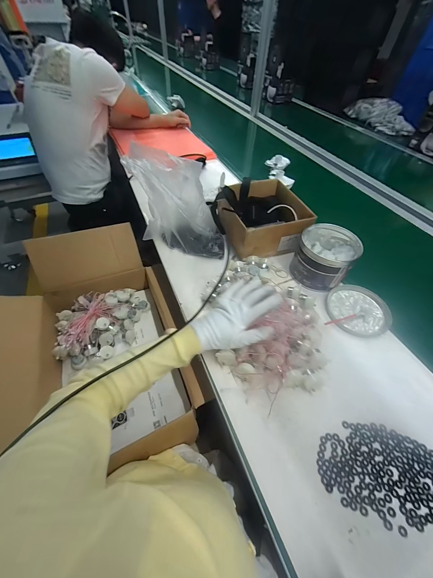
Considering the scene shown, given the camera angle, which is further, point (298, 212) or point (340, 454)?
point (298, 212)

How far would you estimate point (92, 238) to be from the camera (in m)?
0.617

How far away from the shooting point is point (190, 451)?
45.4cm

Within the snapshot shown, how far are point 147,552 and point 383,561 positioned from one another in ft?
1.030

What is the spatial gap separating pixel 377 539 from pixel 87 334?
2.077 ft

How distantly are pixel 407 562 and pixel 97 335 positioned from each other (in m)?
0.665

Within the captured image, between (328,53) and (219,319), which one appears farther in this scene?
(328,53)

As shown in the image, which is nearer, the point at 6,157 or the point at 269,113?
the point at 6,157

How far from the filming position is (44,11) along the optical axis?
1069 millimetres

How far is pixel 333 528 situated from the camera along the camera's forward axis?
291 millimetres

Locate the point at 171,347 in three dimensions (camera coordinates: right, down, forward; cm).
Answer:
(-7.7, 9.9, 37.9)

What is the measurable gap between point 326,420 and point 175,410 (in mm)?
298

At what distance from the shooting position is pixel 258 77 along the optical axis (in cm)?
115.7

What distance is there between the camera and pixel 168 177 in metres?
0.508

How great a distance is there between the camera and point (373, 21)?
106.3cm

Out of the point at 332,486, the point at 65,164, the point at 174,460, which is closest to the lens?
the point at 332,486

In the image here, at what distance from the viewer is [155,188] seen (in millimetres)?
520

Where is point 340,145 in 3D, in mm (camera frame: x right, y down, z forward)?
(877, -1017, 1584)

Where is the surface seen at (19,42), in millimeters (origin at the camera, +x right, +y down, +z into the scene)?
(-938, -1170, 1065)

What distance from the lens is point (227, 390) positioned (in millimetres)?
392

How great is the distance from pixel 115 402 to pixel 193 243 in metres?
0.384

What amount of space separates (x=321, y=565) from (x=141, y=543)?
26.0cm

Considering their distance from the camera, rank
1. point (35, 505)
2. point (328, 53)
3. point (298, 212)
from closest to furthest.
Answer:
point (35, 505) → point (298, 212) → point (328, 53)
